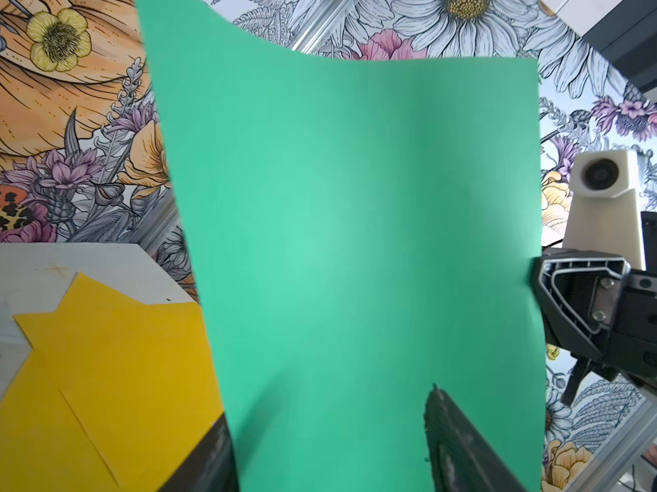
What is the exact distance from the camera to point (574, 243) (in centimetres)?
22.5

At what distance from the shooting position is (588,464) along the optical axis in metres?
0.629

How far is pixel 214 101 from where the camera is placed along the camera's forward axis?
0.088m

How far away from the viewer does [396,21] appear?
644mm

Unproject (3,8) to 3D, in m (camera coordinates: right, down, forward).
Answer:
(-0.279, -0.192, 0.271)

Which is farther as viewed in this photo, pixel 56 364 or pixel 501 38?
pixel 501 38

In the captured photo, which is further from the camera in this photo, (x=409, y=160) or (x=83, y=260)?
(x=83, y=260)

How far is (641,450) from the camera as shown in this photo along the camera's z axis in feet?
1.931

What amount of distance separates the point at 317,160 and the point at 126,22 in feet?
1.352

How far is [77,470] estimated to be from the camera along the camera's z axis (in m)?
0.277

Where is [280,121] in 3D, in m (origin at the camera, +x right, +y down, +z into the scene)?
(-0.013, -0.032, 0.083)

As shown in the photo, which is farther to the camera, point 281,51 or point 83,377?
point 83,377

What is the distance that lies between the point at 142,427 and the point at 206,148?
1.237 feet

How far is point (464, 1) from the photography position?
63.1 cm

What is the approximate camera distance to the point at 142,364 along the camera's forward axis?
16.38 inches

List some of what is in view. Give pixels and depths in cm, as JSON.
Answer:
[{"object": "sheet", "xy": [366, 237], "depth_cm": 11.4}]

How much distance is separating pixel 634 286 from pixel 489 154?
152 mm

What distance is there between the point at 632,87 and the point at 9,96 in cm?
104.1
